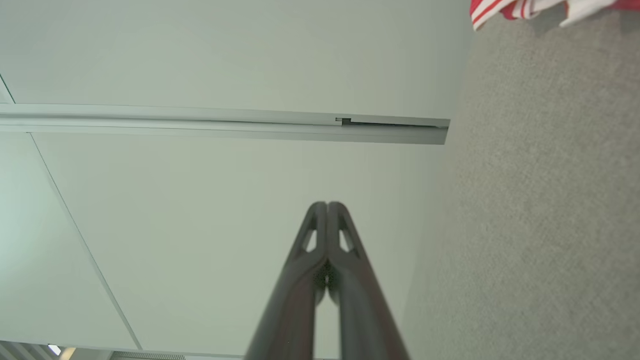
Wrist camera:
Query: For this image, determine the depth of pixel (124,114).
Result: about 0.744 m
Query: Work out how far pixel (616,96) is from the camera's viewpoint.
Result: about 0.145 m
Query: Is distance camera to pixel (117,68) smaller than 0.3 m? Return a boolean.
Result: false
